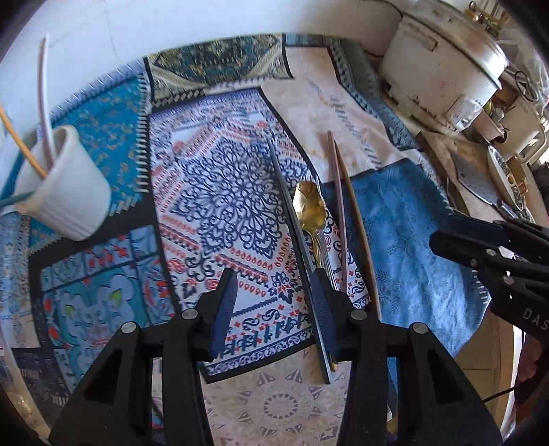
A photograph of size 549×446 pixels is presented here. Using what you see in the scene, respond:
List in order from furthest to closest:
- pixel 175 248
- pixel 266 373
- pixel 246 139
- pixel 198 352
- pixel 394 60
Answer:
1. pixel 394 60
2. pixel 246 139
3. pixel 175 248
4. pixel 266 373
5. pixel 198 352

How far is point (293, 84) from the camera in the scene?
296mm

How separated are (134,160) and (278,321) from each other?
0.233 meters

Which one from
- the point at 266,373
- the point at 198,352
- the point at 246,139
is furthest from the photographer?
the point at 246,139

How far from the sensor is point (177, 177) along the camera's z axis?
20.4 centimetres

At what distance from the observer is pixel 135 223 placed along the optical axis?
0.178m

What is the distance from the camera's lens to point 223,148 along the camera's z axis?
0.227 metres

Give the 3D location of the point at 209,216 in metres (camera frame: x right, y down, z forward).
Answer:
(-0.061, -0.006, 0.193)

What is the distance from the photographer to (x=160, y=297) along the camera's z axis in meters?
0.157

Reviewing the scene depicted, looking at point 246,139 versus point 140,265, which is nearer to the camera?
point 140,265

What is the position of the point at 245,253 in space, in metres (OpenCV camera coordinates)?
(-0.026, 0.027, 0.185)

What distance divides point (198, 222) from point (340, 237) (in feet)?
0.452

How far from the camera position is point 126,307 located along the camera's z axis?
0.147m

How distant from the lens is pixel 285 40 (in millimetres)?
279

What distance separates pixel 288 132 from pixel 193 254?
0.179 metres

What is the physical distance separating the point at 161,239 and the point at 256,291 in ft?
0.325

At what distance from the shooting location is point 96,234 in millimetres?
165

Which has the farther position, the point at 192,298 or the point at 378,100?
the point at 378,100

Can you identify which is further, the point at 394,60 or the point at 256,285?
the point at 394,60

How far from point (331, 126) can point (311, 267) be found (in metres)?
0.197

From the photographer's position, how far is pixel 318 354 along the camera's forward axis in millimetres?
158

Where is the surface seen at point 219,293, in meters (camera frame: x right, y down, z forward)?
(-0.026, 0.033, 0.093)

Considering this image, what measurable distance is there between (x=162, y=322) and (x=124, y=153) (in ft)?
0.662
